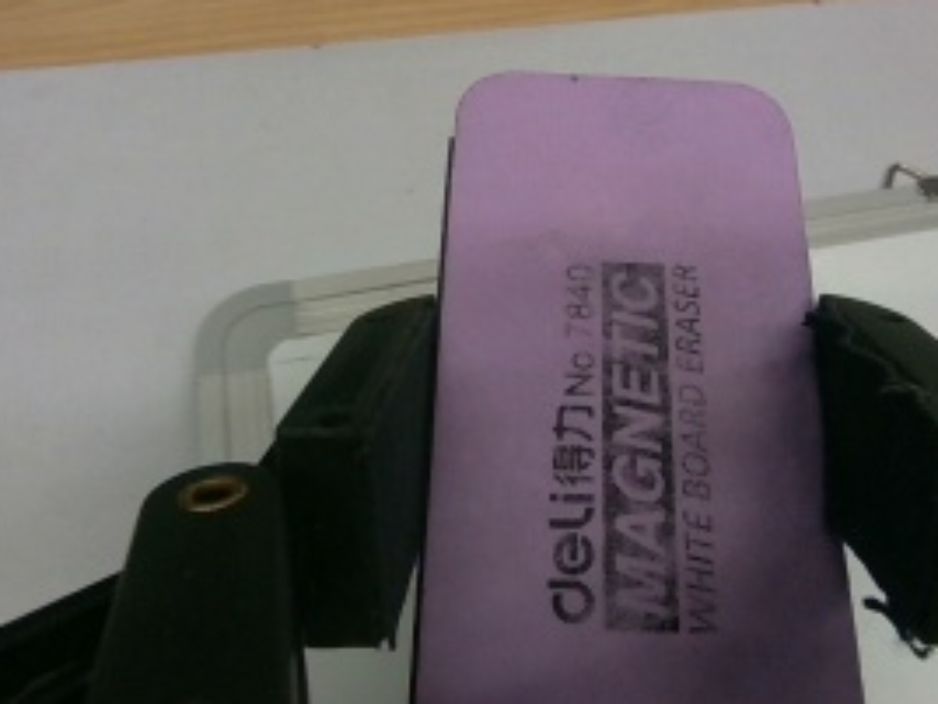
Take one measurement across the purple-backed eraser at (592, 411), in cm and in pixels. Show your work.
True size ≈ 4.2 cm
Edges: (439, 411), (817, 411)
Size in pixels = 817 - 439 = 378 px
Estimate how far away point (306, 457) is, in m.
0.07
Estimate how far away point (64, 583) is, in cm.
16.7
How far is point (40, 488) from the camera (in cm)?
17.8
